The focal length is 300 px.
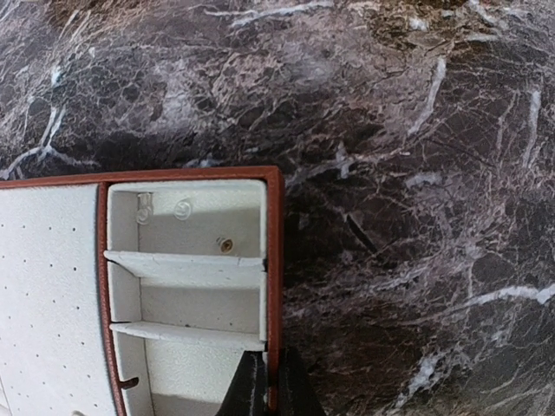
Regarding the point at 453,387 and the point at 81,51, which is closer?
the point at 453,387

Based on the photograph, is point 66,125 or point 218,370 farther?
point 66,125

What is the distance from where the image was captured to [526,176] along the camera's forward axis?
0.305ft

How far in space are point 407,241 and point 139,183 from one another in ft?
0.314

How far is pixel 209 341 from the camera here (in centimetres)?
8.8

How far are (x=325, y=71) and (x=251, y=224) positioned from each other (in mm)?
67

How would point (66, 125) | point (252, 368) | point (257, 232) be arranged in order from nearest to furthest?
point (252, 368) → point (257, 232) → point (66, 125)

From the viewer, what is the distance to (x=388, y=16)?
106mm

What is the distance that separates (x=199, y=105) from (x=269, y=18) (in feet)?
0.168

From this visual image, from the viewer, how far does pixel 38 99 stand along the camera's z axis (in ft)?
0.443

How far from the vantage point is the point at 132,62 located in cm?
12.4

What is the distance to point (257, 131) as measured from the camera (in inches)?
4.40

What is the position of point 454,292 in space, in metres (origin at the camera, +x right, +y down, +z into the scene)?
(0.071, 0.032, 0.096)

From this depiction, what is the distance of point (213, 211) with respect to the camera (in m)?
0.104

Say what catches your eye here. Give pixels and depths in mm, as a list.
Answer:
- small stud [226, 245]: 103 mm

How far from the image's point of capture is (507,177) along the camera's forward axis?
0.095m

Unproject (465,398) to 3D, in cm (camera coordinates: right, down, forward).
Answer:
(8.5, 8.2, 9.1)

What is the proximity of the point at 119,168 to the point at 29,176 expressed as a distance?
7.1 centimetres
